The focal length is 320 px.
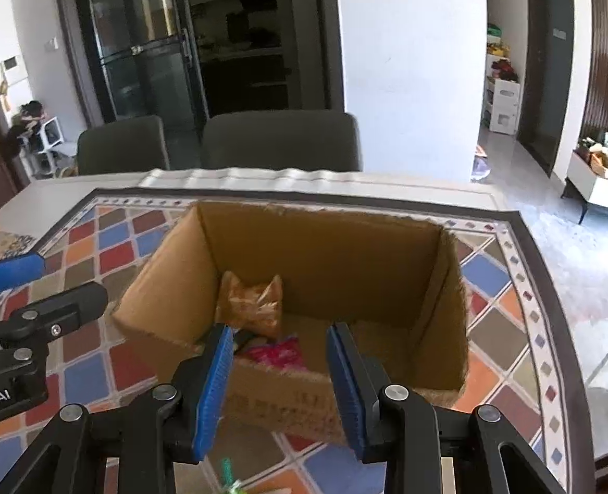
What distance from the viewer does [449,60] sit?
3.352ft

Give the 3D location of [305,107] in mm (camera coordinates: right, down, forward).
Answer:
(14, -708, 1531)

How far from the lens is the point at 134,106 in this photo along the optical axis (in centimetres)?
157.3

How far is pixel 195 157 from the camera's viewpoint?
1.72 m

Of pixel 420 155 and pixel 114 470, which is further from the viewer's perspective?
pixel 420 155

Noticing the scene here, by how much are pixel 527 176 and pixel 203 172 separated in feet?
8.30

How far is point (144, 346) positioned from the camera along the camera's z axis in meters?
0.20

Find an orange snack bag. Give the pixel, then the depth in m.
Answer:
(251,301), 0.318 m

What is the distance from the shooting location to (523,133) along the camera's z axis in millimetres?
2625

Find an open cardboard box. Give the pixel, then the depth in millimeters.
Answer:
(322,246), 287 millimeters

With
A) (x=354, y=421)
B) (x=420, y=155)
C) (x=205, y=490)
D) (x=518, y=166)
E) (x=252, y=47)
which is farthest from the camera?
(x=252, y=47)

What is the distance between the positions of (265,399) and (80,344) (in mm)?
306

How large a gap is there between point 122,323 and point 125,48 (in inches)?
72.40

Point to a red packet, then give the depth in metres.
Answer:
[277,353], 0.306 metres

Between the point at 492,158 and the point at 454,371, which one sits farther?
the point at 492,158

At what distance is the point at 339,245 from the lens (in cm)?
28.0

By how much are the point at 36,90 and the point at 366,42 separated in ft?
6.84

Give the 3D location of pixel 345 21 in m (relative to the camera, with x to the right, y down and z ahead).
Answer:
(0.177, -0.866, 1.014)

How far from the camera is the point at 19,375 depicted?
0.202 feet

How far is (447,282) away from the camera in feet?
0.74
